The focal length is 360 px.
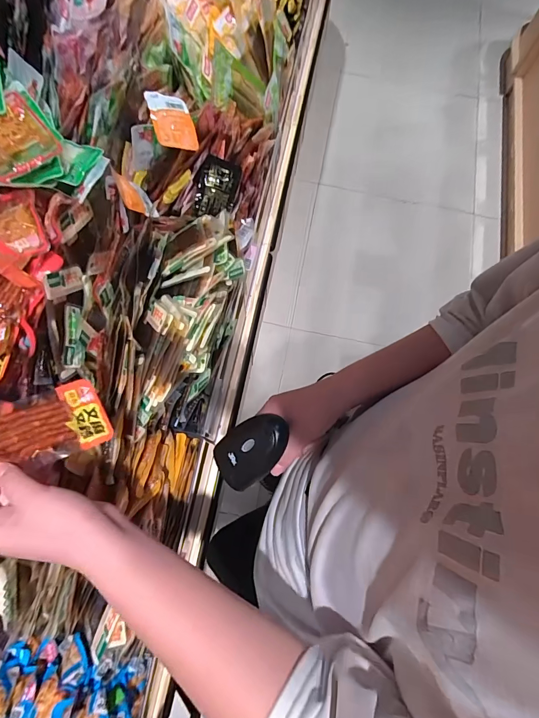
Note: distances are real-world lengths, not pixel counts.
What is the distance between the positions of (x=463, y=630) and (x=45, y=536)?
310mm

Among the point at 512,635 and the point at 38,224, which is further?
the point at 38,224

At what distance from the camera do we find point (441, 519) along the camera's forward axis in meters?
0.24

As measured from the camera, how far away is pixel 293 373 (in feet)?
5.26

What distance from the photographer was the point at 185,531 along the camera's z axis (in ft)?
2.35

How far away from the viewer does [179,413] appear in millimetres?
551

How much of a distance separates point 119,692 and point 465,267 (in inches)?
88.11

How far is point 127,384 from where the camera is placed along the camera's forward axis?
51.7 cm

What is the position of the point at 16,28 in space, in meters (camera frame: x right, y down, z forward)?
(-0.364, -0.476, 0.516)

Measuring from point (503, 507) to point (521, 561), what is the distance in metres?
0.03

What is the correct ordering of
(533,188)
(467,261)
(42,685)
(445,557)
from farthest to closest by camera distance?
1. (467,261)
2. (533,188)
3. (42,685)
4. (445,557)

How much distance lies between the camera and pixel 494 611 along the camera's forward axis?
0.18 metres

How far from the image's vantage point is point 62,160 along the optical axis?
1.646 feet

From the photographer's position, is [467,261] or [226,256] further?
[467,261]

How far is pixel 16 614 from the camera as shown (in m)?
0.45

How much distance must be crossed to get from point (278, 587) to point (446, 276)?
1980mm

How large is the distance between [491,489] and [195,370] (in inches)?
16.19

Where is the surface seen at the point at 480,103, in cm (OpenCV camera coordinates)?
(127.6, -154.3, 217.1)

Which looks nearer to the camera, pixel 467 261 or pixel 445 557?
pixel 445 557

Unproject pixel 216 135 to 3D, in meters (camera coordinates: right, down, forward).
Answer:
(-0.101, -0.424, 0.682)

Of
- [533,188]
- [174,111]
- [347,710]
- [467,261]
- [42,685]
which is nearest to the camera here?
[347,710]

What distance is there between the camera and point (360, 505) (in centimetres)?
33.3

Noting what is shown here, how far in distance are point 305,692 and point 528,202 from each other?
191.9cm
